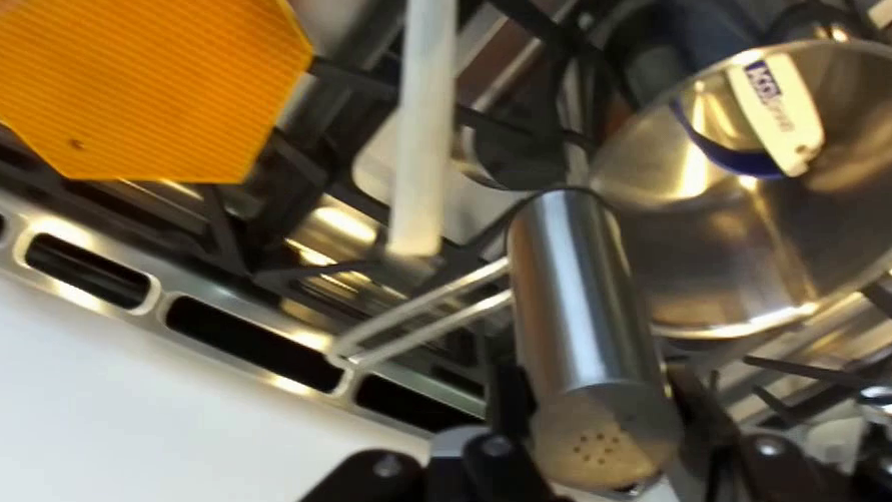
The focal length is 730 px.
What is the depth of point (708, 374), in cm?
65.6
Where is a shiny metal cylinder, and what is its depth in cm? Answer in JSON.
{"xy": [607, 418], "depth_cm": 14.7}
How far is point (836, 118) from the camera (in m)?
0.39
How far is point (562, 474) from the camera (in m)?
0.15
